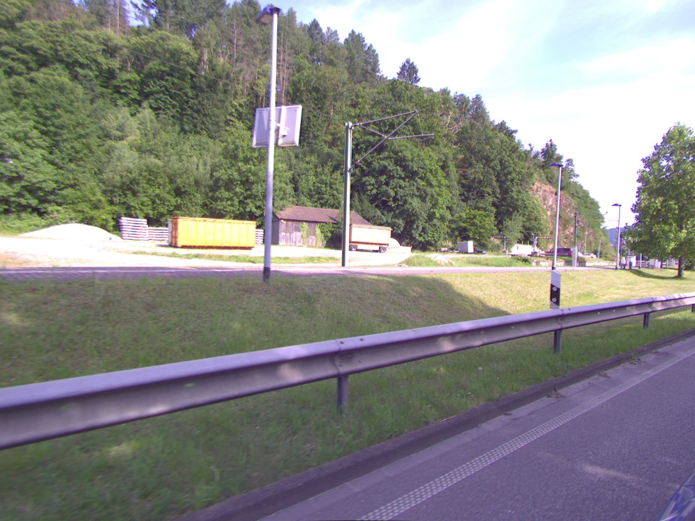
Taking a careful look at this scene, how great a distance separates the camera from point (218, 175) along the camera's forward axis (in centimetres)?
6197

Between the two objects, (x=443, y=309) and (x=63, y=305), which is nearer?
(x=63, y=305)

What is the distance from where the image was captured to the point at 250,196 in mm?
63086

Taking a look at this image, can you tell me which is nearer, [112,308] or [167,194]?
[112,308]

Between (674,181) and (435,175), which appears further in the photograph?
(435,175)

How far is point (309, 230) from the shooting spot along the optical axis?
205 ft

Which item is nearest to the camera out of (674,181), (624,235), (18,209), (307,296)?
(307,296)

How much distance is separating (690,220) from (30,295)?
40.6 meters

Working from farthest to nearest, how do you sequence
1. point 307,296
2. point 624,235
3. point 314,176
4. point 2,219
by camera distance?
1. point 314,176
2. point 2,219
3. point 624,235
4. point 307,296

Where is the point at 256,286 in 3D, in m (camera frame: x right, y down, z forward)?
(-1.45, 0.40, 6.93)

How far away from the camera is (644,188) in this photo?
107 feet

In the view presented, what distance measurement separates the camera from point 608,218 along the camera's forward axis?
53.6 metres

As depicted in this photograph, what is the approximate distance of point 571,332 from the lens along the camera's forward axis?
791cm

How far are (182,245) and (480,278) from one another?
30.9m

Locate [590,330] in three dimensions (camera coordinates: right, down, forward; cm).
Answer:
(465, 129, 811)

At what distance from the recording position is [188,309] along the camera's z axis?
18.6 feet

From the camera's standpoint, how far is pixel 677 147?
3235 cm

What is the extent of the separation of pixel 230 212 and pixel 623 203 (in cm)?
4839

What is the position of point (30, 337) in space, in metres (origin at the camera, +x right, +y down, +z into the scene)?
(-3.05, 0.71, 4.28)

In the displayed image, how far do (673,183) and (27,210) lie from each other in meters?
69.9

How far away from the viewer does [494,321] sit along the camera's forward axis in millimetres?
8912

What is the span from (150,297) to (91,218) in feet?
193

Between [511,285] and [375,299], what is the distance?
19.8 ft
